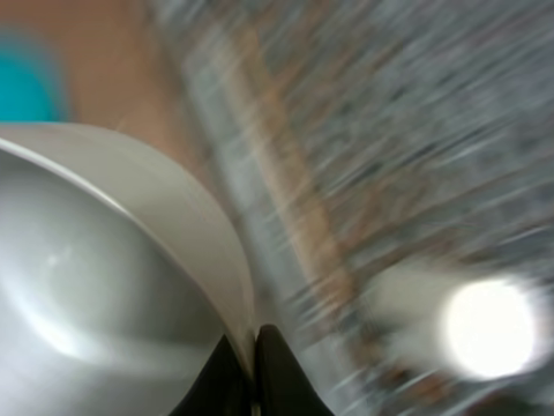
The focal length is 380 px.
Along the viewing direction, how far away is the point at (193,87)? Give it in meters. That's 0.344 meters.
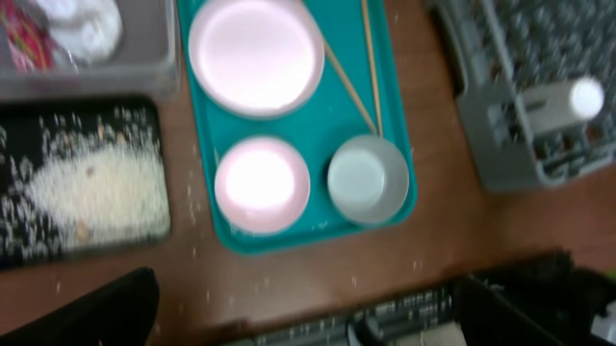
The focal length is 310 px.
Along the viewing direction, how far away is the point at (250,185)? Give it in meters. That's 0.428 meters.
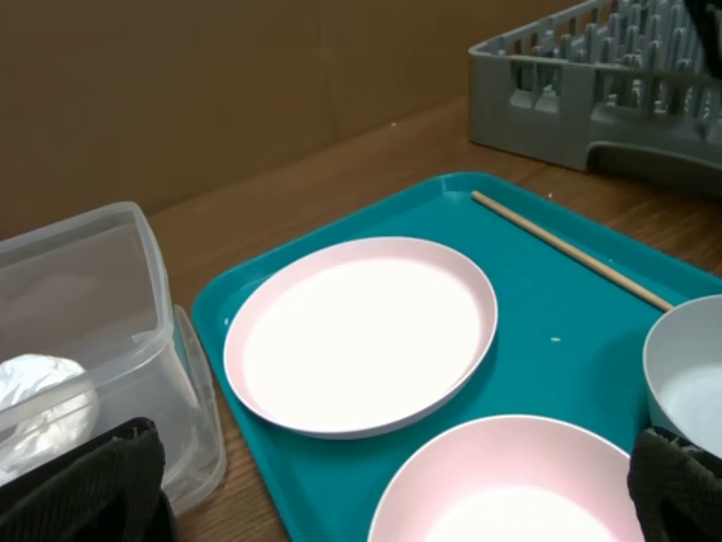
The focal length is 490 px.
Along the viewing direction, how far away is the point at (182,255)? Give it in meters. That's 0.499 meters.
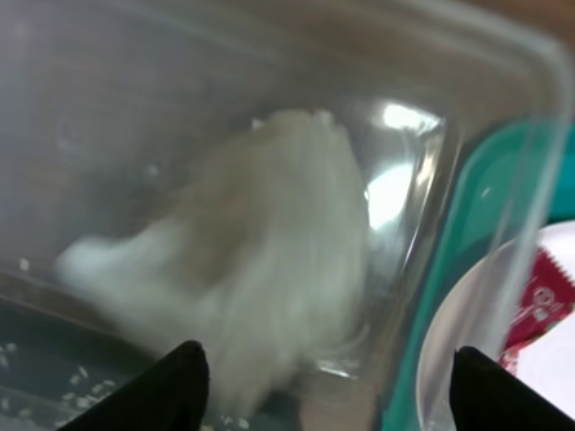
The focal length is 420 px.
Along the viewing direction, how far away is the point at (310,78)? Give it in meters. That's 0.237 meters.
